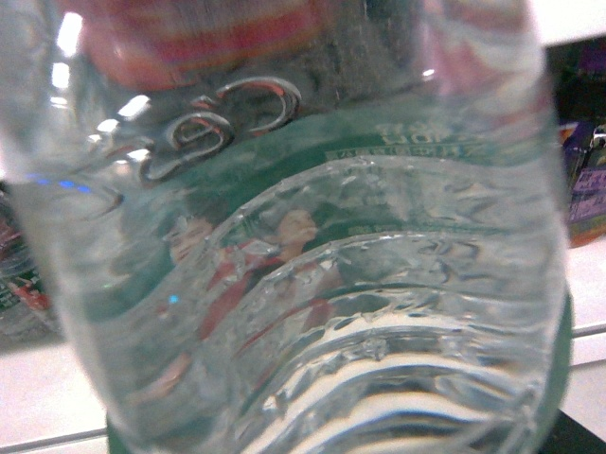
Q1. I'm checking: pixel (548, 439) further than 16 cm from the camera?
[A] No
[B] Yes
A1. A

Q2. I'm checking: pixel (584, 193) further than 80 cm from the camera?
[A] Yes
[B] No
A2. B

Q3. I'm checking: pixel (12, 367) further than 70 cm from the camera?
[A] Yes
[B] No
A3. B

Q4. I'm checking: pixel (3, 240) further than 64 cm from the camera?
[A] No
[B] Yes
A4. A

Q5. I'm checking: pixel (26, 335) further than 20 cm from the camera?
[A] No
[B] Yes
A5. B

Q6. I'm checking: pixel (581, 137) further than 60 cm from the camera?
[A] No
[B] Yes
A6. A

